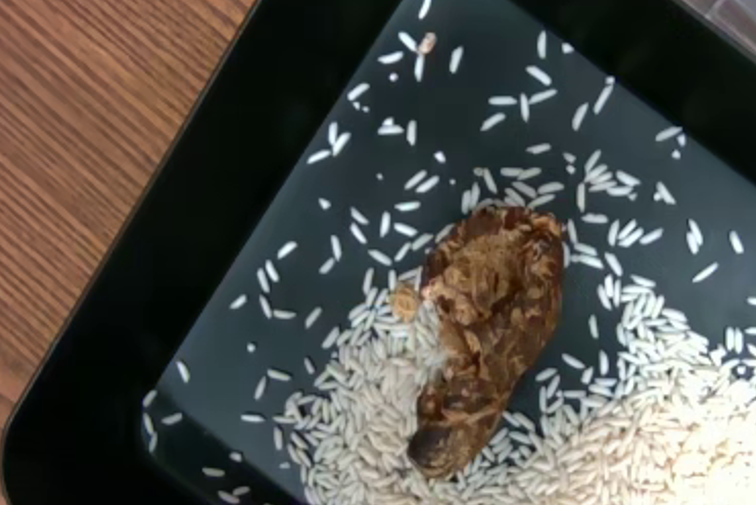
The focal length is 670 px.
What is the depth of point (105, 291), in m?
0.149
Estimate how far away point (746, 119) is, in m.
0.142
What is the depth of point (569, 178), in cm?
16.9
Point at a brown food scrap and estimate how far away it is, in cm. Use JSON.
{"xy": [493, 272], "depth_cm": 15.5}
